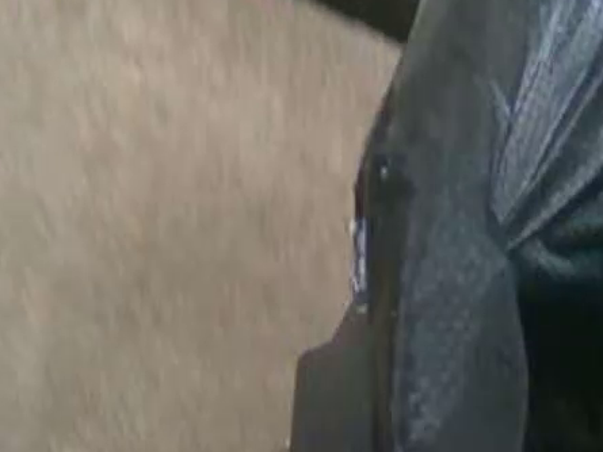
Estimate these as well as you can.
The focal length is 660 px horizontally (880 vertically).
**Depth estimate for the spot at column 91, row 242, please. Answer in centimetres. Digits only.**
40.0

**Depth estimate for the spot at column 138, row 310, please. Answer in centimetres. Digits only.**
39.4

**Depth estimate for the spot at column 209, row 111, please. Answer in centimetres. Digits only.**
46.7

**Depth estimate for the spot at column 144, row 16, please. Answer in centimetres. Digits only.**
47.2

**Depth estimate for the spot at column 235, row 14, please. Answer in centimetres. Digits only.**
50.4

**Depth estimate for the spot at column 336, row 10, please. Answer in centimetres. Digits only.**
54.1

